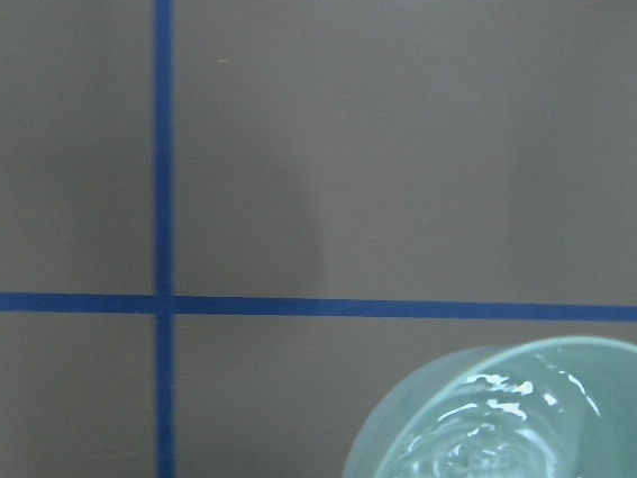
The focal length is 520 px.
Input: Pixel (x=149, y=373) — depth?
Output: 283 mm
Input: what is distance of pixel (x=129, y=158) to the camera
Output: 281 mm
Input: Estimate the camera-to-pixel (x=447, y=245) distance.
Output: 314 mm
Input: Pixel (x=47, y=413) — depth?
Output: 274 mm
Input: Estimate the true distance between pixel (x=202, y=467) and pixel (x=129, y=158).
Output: 176 mm
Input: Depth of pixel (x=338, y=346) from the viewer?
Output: 303 mm
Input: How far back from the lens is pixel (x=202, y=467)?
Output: 289 mm
